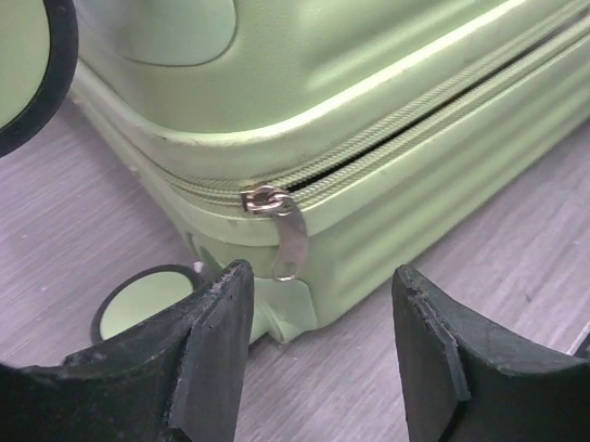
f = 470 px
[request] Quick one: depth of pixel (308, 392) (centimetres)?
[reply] The camera is 24 centimetres from pixel (308, 392).
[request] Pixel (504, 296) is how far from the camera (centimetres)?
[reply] I'd say 25 centimetres.
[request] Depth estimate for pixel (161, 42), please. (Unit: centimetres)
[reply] That's 12 centimetres.
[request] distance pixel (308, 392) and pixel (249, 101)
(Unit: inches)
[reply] About 6 inches, straight-line.
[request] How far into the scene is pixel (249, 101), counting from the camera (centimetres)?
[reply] The depth is 14 centimetres.
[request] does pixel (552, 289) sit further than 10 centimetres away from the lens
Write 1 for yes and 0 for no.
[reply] 1
